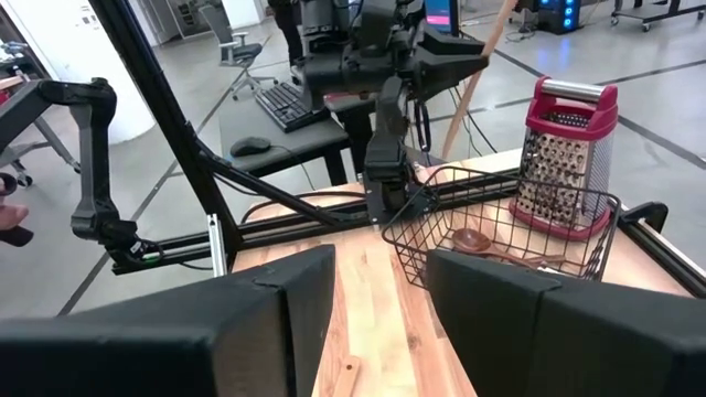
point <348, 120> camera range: 102.1 centimetres
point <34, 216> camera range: 311.0 centimetres
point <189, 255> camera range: 78.6 centimetres
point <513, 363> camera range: 6.8 centimetres
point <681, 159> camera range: 218.0 centimetres
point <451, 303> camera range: 9.1 centimetres
